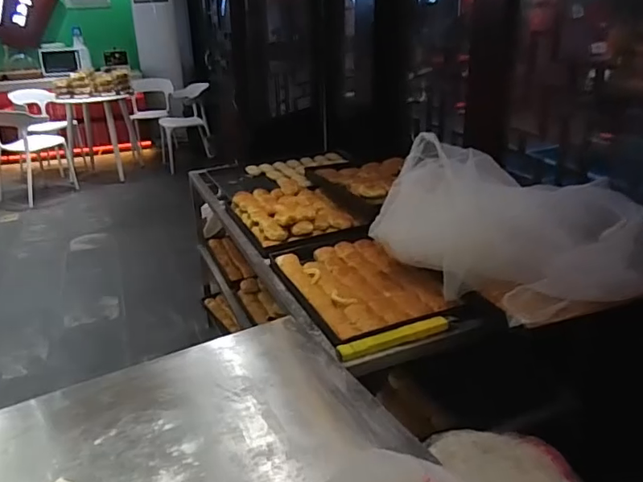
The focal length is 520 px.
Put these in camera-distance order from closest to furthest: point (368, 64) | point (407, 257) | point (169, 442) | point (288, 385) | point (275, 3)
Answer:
point (169, 442), point (288, 385), point (407, 257), point (368, 64), point (275, 3)

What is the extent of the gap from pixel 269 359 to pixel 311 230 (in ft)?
1.90

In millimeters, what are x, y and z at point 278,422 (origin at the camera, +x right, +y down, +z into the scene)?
(-67, 274, 799)

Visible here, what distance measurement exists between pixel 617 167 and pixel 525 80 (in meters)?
0.34

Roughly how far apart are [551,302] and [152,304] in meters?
1.96

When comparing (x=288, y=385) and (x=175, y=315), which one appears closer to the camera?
(x=288, y=385)

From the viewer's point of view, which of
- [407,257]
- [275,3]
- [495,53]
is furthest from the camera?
[275,3]

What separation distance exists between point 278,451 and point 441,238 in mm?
551

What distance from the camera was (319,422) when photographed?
2.606ft

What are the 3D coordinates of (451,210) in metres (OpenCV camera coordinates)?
(0.266, -0.063, 1.082)

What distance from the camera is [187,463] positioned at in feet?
2.38

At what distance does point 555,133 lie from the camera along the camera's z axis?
139.4 centimetres

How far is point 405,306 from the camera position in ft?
3.64

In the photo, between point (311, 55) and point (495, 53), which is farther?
point (311, 55)

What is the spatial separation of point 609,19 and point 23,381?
2314mm

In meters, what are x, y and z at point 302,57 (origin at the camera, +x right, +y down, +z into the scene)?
(-0.095, -0.886, 2.481)

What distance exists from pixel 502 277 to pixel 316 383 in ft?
1.46

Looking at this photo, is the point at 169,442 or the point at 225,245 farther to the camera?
the point at 225,245

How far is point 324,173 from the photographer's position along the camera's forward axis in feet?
6.03

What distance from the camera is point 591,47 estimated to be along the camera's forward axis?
125.6cm

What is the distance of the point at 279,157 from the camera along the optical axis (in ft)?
8.13

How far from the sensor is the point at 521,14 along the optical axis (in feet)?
4.57

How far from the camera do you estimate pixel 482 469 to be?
2.896 ft
